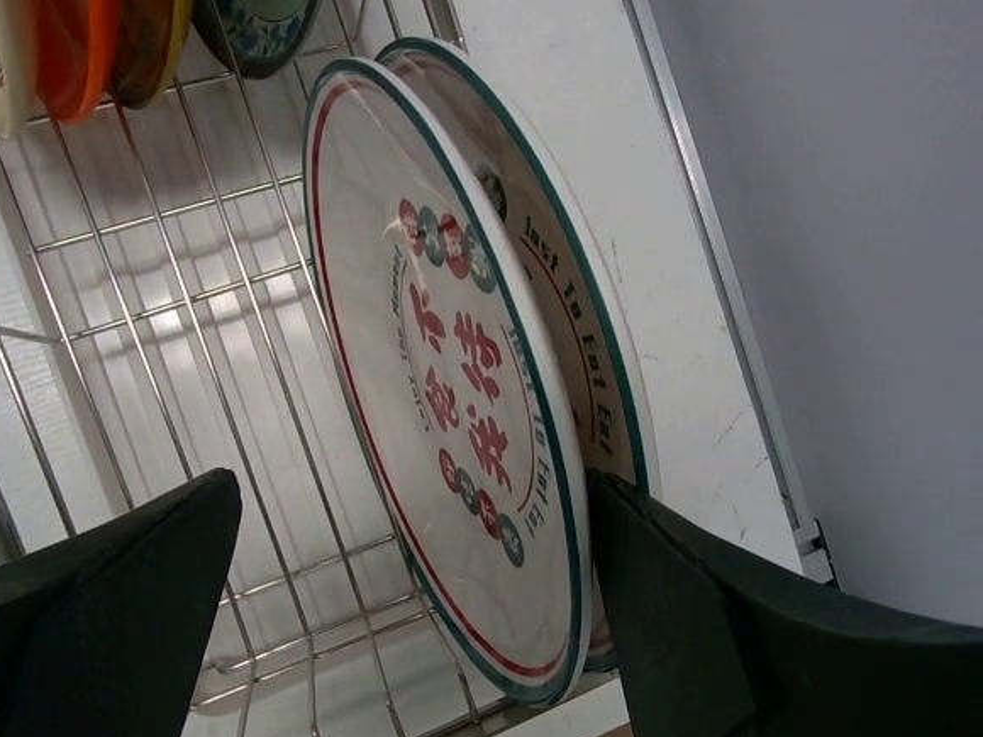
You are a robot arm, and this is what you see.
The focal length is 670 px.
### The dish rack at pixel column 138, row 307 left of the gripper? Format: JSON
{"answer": true}

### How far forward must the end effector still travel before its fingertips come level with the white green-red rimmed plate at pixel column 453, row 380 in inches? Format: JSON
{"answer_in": 2.5}

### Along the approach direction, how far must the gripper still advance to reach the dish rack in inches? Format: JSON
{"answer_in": 6.1}

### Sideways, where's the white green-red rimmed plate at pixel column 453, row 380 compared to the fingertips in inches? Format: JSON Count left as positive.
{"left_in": -0.4}

